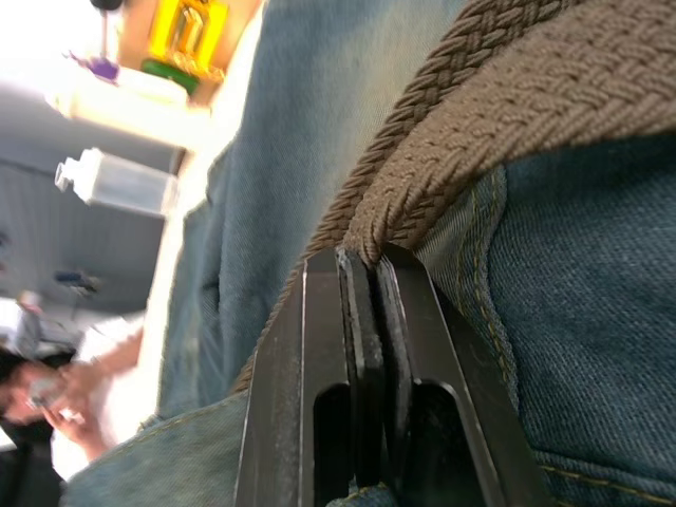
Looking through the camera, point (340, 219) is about 4 inches away.
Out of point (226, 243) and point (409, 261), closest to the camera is point (409, 261).
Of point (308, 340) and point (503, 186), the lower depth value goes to point (308, 340).
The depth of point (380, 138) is 4 inches.
